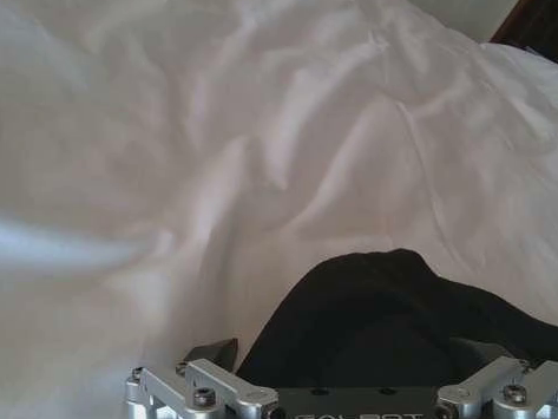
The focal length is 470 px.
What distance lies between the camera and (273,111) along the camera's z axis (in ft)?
1.25

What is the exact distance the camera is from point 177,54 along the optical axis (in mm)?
383

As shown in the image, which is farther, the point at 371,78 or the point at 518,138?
the point at 518,138

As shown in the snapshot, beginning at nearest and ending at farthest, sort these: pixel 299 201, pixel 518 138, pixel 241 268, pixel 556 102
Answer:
pixel 241 268 < pixel 299 201 < pixel 518 138 < pixel 556 102

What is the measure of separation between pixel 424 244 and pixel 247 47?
0.26 meters

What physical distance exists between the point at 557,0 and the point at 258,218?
3.49 meters

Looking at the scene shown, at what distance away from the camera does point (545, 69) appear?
1.25m

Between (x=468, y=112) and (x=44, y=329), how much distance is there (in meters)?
0.63

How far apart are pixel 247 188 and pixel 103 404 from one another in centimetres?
15.6

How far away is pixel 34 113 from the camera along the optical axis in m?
0.25

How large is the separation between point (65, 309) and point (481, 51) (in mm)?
1293

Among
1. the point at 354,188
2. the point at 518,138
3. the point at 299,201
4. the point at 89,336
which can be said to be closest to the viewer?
the point at 89,336

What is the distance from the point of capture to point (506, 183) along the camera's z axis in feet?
1.62

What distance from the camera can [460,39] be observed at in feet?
4.05

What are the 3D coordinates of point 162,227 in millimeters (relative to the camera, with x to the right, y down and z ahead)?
(-58, 9, 236)

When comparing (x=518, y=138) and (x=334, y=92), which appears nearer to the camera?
(x=334, y=92)

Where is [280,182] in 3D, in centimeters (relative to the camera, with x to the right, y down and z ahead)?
(0.1, -1.7, 30.6)

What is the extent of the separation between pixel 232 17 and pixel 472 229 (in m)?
0.33

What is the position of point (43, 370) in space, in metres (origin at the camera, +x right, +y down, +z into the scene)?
(-0.078, 0.053, 0.157)

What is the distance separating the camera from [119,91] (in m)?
0.31

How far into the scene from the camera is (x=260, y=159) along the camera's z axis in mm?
320

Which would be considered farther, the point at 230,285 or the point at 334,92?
the point at 334,92

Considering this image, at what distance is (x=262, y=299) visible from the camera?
223 mm
